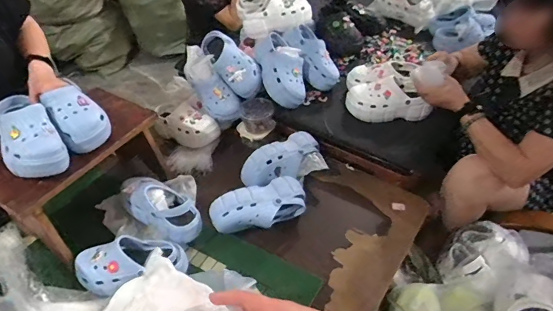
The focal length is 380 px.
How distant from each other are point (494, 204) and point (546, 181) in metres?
0.157

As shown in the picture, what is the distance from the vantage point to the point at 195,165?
4.163 ft

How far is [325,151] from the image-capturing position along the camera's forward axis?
1265 mm

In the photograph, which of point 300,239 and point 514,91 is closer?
point 300,239

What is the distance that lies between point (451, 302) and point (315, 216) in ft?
1.365

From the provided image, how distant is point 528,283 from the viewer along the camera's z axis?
89.1 centimetres

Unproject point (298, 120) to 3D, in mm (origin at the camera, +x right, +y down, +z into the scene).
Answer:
(79, -125, 1353)

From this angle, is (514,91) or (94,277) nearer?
(94,277)

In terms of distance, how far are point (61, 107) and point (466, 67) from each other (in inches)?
48.95

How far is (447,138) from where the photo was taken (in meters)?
1.285

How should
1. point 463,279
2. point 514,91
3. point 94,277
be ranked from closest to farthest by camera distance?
1. point 94,277
2. point 463,279
3. point 514,91

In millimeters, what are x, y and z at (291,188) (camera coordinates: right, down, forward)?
(43, 94, 1073)

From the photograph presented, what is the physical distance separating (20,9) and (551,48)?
1.462 m

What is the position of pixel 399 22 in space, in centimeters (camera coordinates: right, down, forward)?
(58.2, -62.7, 179.5)

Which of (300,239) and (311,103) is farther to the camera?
(311,103)

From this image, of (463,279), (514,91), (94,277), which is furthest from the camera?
(514,91)

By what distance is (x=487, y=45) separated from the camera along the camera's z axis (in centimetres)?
123.3

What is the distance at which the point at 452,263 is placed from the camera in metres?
1.139

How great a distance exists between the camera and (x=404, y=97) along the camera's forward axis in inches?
46.97

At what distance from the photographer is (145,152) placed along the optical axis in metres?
1.300

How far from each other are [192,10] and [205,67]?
2.295 feet

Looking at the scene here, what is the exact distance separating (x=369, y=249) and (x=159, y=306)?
27.49 inches

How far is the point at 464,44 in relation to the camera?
149.0cm
